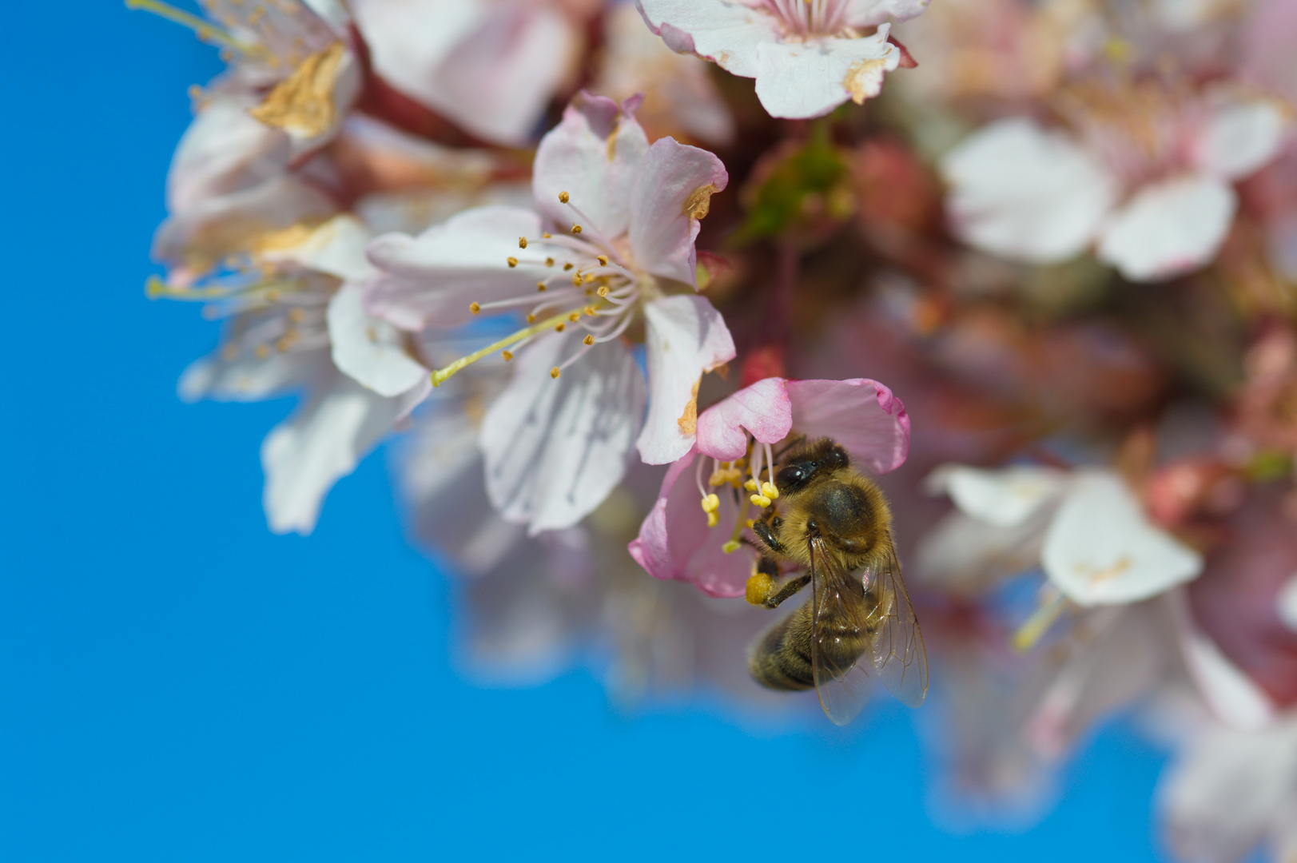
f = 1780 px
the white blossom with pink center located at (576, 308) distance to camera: 10 cm.
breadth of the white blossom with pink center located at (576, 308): 2 cm.
